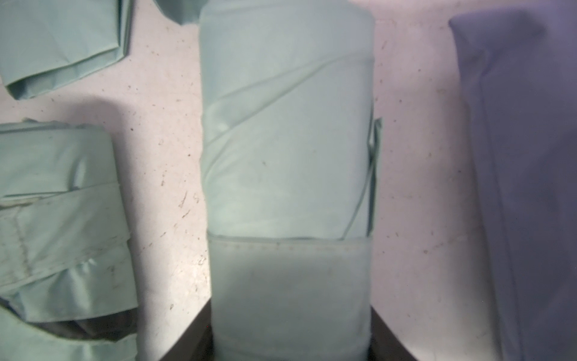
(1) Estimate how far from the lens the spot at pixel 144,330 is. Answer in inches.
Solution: 4.6 in
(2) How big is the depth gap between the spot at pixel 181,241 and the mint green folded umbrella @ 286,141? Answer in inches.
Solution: 2.2 in
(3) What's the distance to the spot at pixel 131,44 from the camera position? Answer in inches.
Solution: 4.6 in
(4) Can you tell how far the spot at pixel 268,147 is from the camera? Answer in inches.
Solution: 2.3 in
